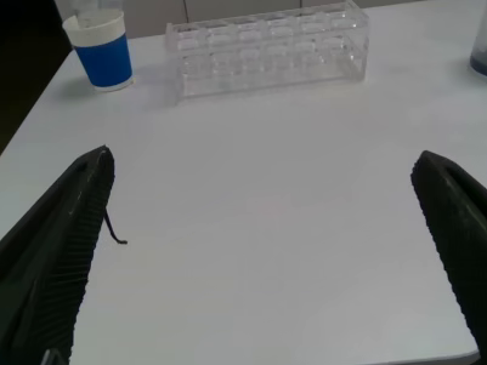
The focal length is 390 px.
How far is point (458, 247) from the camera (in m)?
0.094
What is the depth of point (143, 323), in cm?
27.3
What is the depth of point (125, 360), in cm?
25.5
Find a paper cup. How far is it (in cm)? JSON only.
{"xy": [100, 41], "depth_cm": 48.8}
